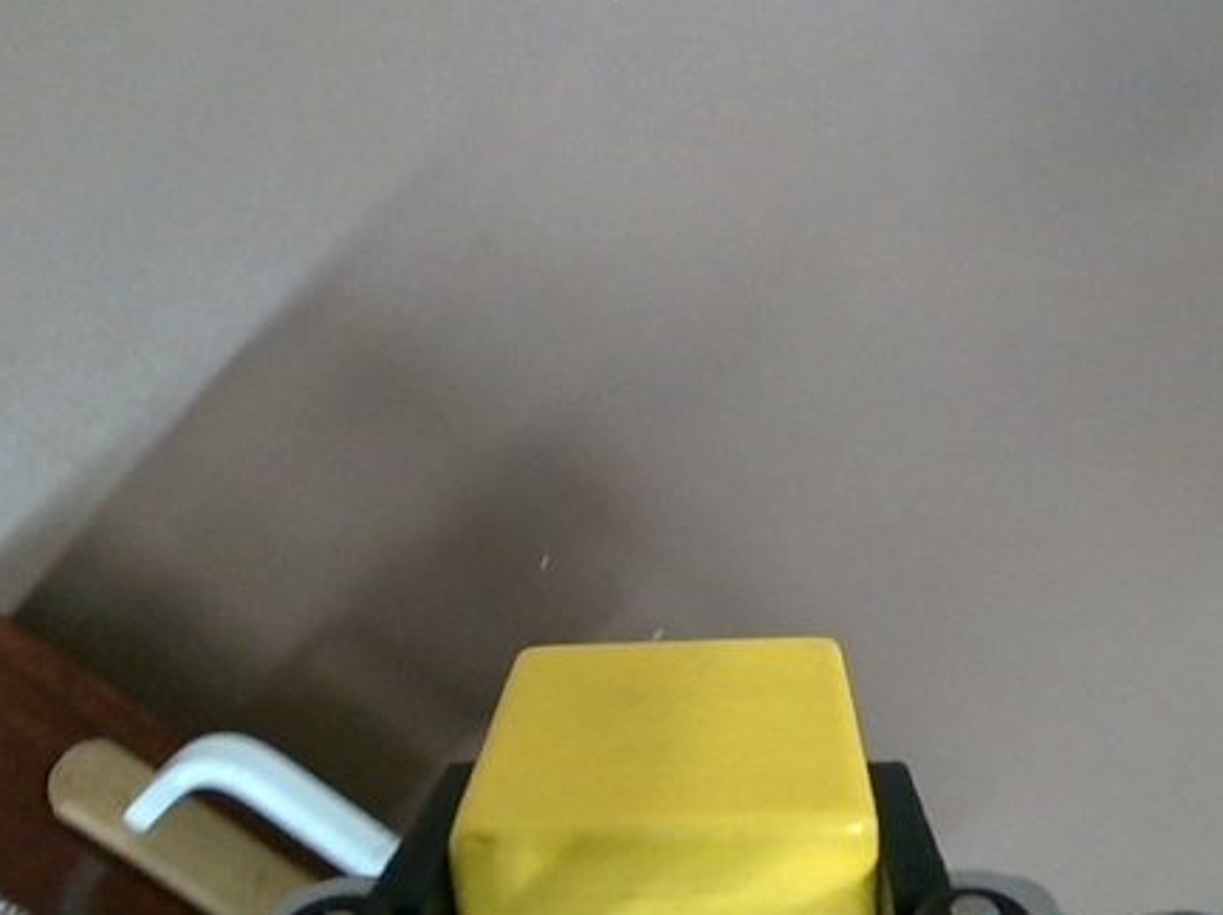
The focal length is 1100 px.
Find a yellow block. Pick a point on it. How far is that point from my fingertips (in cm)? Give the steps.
Where the fingertips would meet: pixel (677, 814), depth ≈ 16.4 cm
Yellow block: pixel (665, 848), depth ≈ 12.9 cm
Forward = object depth − fingertip depth = 12.9 − 16.4 = -3.5 cm
Right of the fingertips ≈ 0.1 cm
Down from the fingertips ≈ -0.8 cm
Total distance = √(forward² + right² + down²) = √((-3.5)² + 0.1² + (-0.8)²) = 3.6 cm
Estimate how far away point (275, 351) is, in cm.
39.3
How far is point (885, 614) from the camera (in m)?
0.446
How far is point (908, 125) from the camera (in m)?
0.384
